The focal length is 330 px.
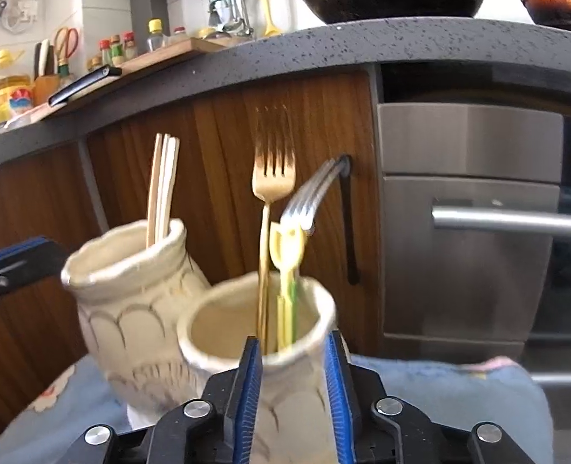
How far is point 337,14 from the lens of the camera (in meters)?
0.477

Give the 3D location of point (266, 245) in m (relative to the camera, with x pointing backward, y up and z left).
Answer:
(-0.183, -0.007, 0.011)

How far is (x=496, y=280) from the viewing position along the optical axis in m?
0.328

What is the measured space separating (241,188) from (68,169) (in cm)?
32.4

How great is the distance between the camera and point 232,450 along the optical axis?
2.53 inches

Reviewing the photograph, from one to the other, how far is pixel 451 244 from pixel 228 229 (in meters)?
0.282

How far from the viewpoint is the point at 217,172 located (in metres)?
0.416

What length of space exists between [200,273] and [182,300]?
3.3 centimetres

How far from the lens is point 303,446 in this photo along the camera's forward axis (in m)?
0.143

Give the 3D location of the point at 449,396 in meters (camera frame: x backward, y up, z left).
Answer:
(-0.207, -0.122, -0.125)

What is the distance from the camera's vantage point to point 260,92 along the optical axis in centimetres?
35.3

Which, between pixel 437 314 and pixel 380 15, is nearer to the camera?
pixel 437 314

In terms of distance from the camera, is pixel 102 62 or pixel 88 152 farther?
pixel 102 62

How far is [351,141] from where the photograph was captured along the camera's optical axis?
1.112 ft

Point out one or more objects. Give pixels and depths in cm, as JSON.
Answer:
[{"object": "silver fork", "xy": [311, 199], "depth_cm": 18.6}, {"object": "gold fork", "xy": [273, 166], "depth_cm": 21.1}, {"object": "blue cloth", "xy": [457, 393], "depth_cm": 20.7}]

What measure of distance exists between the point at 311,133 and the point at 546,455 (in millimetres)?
369

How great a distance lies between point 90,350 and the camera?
168mm

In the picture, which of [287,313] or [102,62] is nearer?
[287,313]
